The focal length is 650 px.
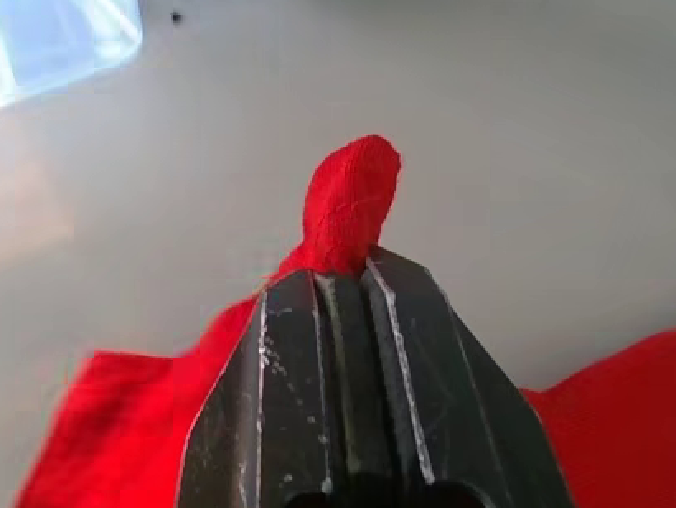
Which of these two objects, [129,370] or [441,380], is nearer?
[441,380]

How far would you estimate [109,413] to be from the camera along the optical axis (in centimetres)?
13.6

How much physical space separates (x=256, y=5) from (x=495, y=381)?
25.6cm

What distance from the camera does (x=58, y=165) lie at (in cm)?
21.1

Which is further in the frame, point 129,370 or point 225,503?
point 129,370

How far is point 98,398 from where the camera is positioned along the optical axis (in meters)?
0.138

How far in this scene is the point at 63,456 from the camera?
0.423 ft

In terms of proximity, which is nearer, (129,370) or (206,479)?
(206,479)

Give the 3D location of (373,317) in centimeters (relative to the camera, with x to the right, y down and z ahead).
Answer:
(0.4, 0.7, 7.5)

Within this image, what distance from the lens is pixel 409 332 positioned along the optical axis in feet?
0.228

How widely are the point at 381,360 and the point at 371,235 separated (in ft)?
0.086

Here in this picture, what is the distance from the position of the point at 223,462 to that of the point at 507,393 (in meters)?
0.028

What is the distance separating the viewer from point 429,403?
0.062 meters

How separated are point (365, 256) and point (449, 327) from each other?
0.021 m

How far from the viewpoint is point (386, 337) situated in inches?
2.76

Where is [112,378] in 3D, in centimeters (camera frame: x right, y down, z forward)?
(-5.1, 2.8, 14.2)

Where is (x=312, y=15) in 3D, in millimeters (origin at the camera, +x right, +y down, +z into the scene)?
(-11, -102, 277)

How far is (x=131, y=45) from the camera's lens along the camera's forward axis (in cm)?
24.5

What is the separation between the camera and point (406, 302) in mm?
74
